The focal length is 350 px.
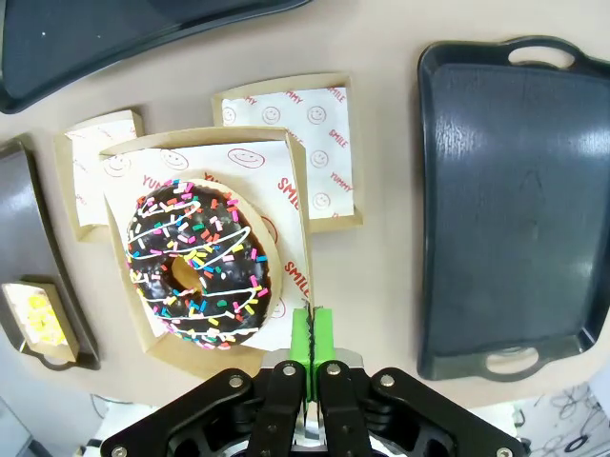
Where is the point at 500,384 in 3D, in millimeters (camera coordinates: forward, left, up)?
(431, -286, -222)

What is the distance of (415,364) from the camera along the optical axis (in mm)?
423

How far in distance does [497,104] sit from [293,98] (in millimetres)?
203

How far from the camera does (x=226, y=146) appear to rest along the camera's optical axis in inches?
5.45

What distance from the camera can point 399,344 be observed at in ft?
1.352

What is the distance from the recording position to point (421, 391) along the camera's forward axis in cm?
8.9

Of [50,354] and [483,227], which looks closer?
[483,227]

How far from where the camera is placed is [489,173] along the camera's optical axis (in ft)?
1.049

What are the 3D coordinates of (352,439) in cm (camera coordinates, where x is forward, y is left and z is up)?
(7.1, -1.0, -4.7)

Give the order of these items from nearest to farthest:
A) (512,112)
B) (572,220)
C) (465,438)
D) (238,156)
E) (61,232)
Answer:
(465,438) < (238,156) < (512,112) < (572,220) < (61,232)

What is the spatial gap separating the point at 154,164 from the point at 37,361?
70.4 centimetres

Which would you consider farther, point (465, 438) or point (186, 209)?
point (186, 209)

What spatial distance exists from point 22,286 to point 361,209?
0.545 m

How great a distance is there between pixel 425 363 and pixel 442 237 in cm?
16.3

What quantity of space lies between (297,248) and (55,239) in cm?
44.7

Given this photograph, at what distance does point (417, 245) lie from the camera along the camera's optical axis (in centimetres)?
36.1

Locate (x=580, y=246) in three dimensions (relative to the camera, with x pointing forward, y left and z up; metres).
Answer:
(0.336, -0.336, -0.012)

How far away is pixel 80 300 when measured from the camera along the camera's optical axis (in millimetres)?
448

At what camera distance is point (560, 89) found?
0.275 m

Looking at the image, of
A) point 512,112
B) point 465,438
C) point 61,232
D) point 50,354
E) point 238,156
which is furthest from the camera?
point 50,354

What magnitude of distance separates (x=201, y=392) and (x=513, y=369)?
0.447 meters

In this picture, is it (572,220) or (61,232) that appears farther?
(61,232)

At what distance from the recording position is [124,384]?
50.8 cm
